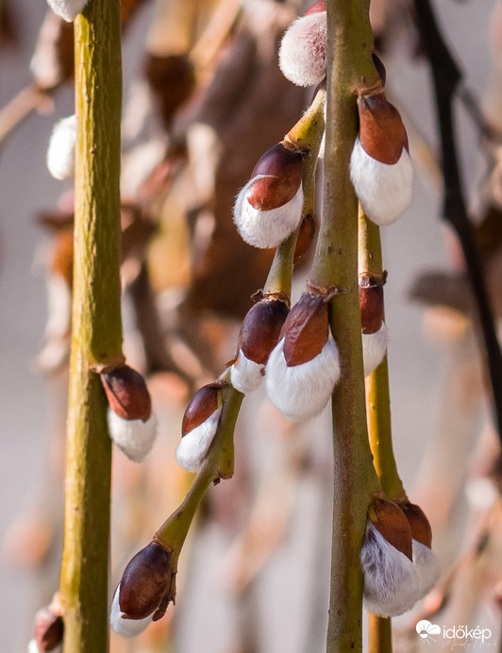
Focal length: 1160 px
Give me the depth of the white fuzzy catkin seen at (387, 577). approximately 12.0 centimeters
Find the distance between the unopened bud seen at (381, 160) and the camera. approximately 11.5 centimeters
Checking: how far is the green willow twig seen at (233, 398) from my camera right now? approximately 13.3 centimeters
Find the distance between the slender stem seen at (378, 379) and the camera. approximately 14.4 centimeters
